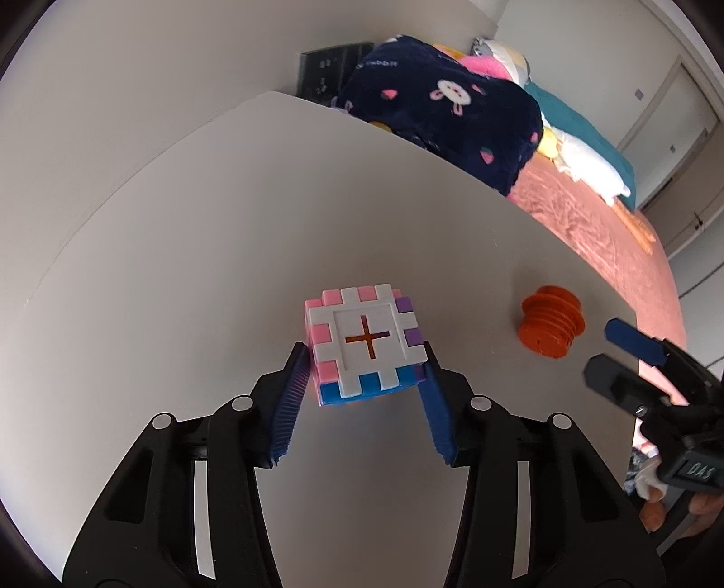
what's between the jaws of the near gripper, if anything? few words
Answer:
a multicoloured interlocking-piece cube
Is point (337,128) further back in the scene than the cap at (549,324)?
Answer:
Yep
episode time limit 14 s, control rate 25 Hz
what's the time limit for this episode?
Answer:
The episode time limit is 14 s.
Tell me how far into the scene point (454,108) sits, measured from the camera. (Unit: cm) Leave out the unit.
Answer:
27.8
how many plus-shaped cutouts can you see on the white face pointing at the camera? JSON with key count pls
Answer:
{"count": 1}
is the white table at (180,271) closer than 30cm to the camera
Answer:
Yep
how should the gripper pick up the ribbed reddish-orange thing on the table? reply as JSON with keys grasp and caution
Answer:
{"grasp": "close gently on opposite sides of the round body", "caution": "it's round, so it may roll or slip if nudged off-centre"}
